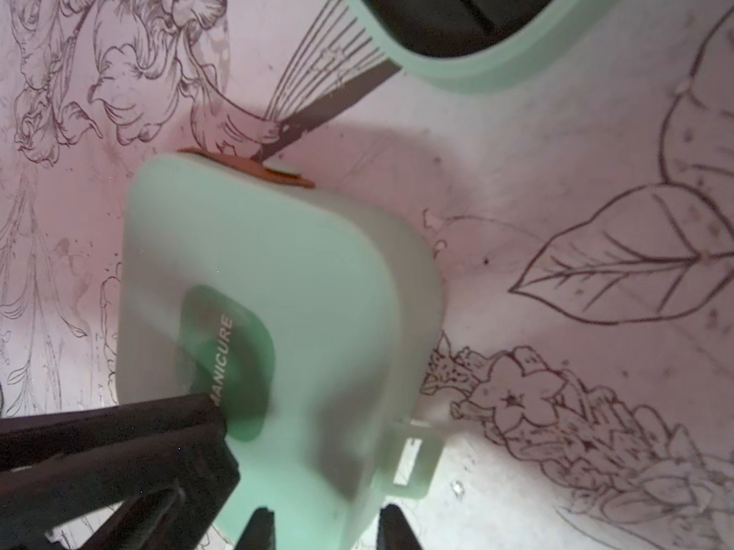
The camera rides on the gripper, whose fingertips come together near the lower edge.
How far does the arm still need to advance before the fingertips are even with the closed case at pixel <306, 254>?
3.2 centimeters along the approach axis.
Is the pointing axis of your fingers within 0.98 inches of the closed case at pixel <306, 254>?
No.
